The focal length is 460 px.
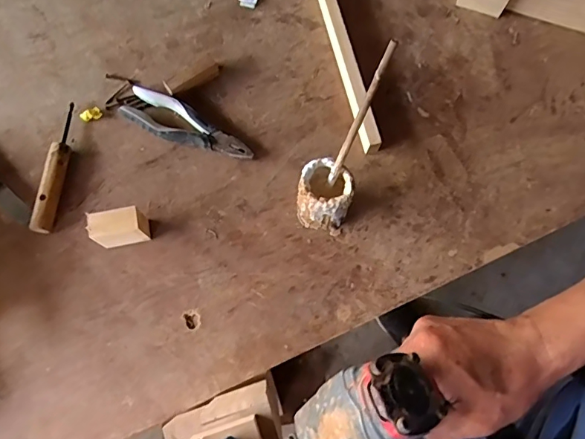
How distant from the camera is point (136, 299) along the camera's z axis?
0.579 m

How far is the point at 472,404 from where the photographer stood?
329 mm

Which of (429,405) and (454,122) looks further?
(454,122)

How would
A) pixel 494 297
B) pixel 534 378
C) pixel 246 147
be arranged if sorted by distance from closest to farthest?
pixel 534 378
pixel 246 147
pixel 494 297

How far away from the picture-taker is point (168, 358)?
1.823 feet

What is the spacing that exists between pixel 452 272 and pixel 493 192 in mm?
130

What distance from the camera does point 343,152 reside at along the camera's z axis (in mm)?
520

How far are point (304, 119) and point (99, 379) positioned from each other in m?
0.437

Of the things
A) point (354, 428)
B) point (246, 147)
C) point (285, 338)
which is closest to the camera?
point (354, 428)

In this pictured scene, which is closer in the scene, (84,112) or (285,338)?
(285,338)

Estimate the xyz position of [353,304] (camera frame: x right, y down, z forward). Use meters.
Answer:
(0.078, 0.109, 0.584)

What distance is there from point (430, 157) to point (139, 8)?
48.7 cm

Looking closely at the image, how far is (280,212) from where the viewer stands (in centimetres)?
61.9

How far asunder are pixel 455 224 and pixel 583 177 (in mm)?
192

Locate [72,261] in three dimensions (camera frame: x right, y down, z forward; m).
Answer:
(-0.290, 0.056, 0.592)

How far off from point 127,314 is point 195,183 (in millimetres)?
194

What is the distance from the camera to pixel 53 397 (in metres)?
0.535

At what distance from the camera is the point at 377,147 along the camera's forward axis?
0.631 m

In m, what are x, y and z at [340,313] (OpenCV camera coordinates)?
(0.061, 0.120, 0.578)

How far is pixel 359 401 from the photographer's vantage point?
0.290 m

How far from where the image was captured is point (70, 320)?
56.7 cm

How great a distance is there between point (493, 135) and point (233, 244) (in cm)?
39.6

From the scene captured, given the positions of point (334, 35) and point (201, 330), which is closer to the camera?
point (201, 330)
